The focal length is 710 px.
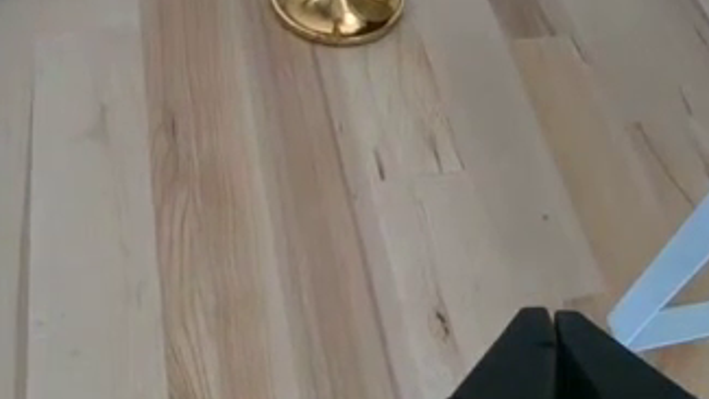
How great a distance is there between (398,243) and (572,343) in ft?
0.683

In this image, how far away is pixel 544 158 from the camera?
0.322 m

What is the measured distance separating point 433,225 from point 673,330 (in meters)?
0.110

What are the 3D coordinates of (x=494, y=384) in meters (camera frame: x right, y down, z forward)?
(0.015, 0.020, 0.076)

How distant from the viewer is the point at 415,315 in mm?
277

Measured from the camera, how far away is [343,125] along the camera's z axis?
12.87 inches

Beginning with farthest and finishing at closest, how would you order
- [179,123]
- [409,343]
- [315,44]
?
[315,44] > [179,123] > [409,343]

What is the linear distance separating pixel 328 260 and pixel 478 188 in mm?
74

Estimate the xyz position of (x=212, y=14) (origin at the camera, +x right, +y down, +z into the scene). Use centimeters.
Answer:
(-6.5, -8.9, 36.1)

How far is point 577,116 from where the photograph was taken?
1.108ft

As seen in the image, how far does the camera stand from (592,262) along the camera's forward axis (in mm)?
293

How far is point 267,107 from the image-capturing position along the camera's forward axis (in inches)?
13.00

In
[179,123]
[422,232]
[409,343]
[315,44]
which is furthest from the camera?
[315,44]

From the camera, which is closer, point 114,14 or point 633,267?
point 633,267

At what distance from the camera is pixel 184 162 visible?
1.025 ft

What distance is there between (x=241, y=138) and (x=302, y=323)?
9.1 centimetres

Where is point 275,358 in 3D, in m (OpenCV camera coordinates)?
(-0.027, 0.058, 0.266)

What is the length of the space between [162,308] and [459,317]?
0.110 meters

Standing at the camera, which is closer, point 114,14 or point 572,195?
point 572,195

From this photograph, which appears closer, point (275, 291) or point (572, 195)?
point (275, 291)

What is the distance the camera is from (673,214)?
12.12 inches

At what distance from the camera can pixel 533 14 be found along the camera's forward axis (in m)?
0.376

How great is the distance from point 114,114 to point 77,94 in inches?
0.74
